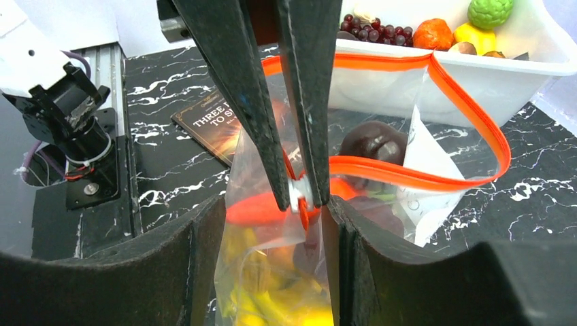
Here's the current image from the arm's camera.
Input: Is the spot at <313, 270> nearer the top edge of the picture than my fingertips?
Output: No.
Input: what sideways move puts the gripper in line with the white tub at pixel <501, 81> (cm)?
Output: I'd say 31.2 centimeters right.
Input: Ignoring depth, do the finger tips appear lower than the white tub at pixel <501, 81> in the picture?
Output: Yes.
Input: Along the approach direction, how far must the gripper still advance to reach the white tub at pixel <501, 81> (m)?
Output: That'd be 0.265 meters.
